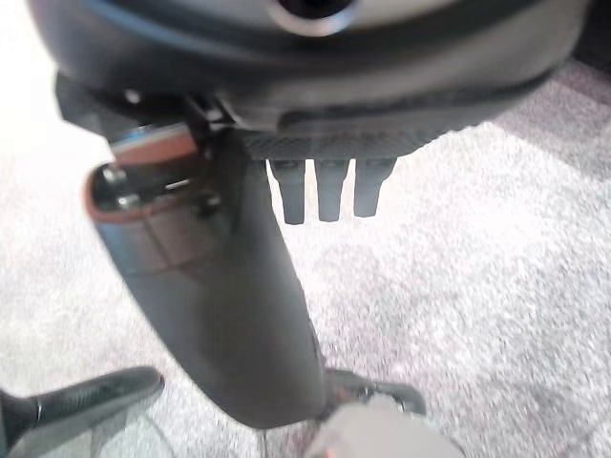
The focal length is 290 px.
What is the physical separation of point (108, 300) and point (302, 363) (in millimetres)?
614

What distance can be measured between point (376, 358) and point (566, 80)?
1.852 ft

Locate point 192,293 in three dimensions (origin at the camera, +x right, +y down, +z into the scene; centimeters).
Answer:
(-2.7, 1.3, 6.9)

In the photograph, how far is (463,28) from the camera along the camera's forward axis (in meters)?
0.043

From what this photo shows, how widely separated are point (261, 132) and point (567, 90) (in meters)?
0.655

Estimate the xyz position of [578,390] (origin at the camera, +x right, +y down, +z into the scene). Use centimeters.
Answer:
(36.0, 19.9, 37.8)

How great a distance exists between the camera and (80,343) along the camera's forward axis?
0.554 metres

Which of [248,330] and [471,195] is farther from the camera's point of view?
[471,195]

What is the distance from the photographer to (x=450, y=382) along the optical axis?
0.409m

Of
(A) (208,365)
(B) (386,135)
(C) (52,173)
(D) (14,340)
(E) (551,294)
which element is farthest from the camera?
(C) (52,173)

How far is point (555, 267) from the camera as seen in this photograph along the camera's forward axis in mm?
414

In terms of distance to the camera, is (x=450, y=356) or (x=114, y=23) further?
(x=450, y=356)

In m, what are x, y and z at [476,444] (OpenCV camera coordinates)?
(0.230, 0.274, 0.388)

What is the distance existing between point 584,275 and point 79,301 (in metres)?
0.870

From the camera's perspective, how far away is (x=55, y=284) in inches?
24.15

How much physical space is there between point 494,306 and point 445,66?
46.4 centimetres

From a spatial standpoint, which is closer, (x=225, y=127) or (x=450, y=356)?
(x=225, y=127)

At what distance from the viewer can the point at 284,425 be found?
0.108 m

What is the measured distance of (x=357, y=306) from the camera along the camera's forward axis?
0.462 metres

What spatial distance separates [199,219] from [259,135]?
0.073 feet

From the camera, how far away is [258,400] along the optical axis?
0.096 metres

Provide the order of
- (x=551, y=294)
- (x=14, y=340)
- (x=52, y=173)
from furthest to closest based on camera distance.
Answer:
(x=52, y=173)
(x=14, y=340)
(x=551, y=294)

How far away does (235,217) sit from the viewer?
6.5cm
